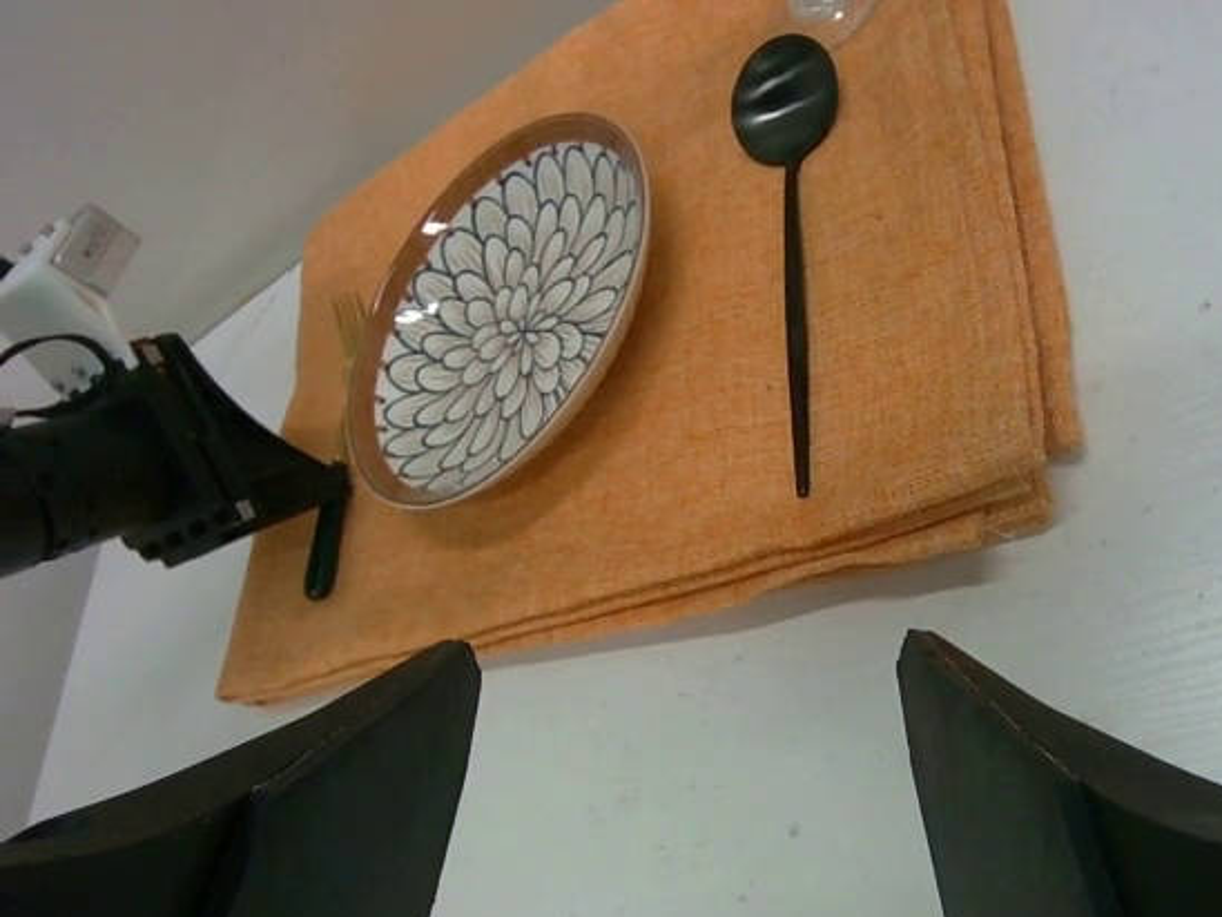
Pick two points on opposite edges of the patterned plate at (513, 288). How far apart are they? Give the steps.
Real span ~ 19.9 cm
Edges: (405, 505), (598, 120)
Span in pixels = sqrt((598 - 405)**2 + (505 - 120)**2) = 431 px
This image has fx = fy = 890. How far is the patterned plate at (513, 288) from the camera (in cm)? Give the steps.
Depth = focal length * real span / span in pixels = 890 * 19.9 / 431 = 41.1 cm
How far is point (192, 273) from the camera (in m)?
0.717
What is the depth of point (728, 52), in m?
0.417
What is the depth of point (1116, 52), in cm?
30.2
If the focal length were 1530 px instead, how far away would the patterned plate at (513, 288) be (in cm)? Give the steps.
Depth = focal length * real span / span in pixels = 1530 * 19.9 / 431 = 70.6 cm
